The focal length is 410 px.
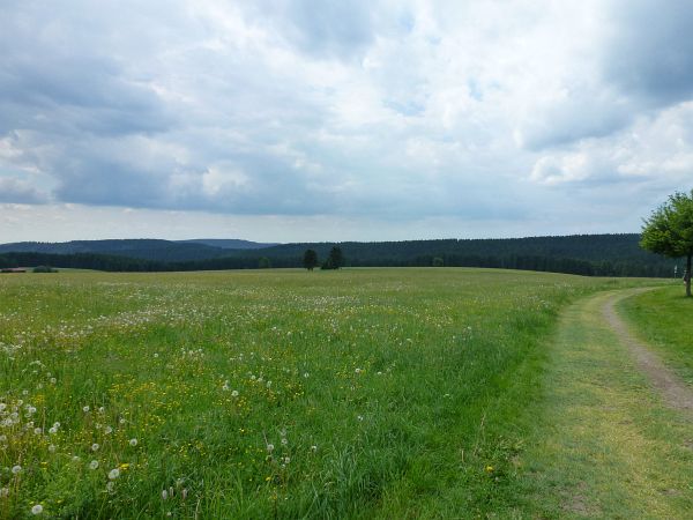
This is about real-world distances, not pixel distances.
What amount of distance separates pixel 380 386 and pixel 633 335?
13.8 m

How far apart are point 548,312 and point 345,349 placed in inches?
628

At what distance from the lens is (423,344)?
38.7 feet

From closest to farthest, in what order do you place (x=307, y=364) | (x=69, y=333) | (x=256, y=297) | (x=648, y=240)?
1. (x=307, y=364)
2. (x=69, y=333)
3. (x=256, y=297)
4. (x=648, y=240)

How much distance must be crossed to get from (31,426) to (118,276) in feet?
222

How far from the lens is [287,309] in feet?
63.2

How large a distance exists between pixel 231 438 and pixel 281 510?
1622 millimetres

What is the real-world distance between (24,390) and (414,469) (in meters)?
6.12

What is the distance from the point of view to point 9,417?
5.07 meters

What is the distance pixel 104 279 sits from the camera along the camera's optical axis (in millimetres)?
52188

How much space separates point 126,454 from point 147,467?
53 centimetres

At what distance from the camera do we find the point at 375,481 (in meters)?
5.22

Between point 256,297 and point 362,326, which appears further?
point 256,297

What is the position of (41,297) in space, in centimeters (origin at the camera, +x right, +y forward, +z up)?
(-1547, 2094, -190)

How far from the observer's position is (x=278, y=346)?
36.4 ft

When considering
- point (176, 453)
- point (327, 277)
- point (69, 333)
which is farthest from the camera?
point (327, 277)

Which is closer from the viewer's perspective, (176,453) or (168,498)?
(168,498)

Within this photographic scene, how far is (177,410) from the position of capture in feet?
21.2

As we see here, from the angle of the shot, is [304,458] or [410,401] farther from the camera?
[410,401]

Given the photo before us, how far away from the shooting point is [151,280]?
52.4 metres

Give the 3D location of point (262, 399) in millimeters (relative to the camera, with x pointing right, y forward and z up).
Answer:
(-1453, 7172, -2415)

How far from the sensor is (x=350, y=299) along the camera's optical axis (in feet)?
84.1

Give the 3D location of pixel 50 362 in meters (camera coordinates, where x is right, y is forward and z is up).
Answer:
(-6.01, 8.39, -2.07)
